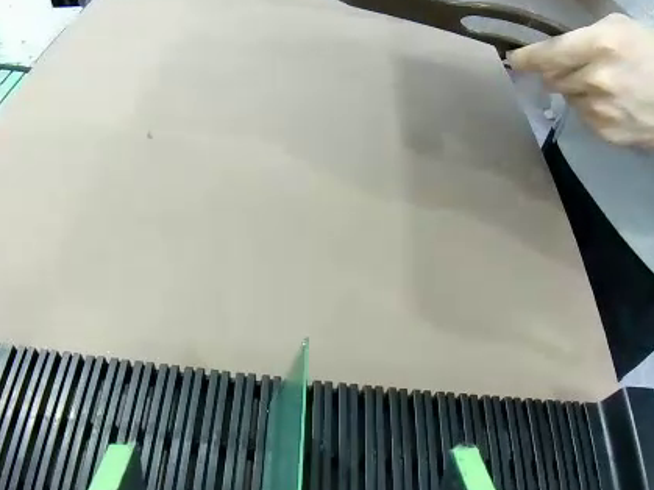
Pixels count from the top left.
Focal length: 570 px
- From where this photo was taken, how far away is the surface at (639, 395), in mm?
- 331 mm
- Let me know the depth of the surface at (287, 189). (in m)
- 0.483 m
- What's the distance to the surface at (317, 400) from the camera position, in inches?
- 12.8 in
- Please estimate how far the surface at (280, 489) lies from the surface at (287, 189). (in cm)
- 28.4 cm
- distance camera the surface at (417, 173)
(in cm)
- 52.7 cm
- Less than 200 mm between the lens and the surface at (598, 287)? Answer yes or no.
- no
